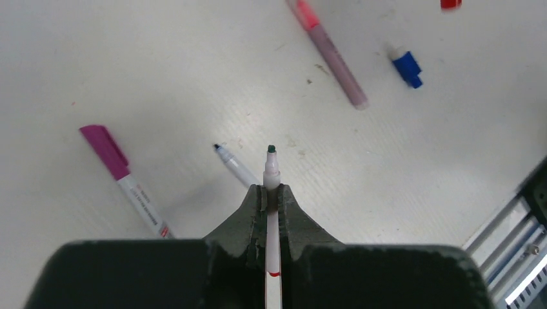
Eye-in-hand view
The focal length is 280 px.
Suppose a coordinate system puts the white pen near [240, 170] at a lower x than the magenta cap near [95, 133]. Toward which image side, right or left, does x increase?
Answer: left
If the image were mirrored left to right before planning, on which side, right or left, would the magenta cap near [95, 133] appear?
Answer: right
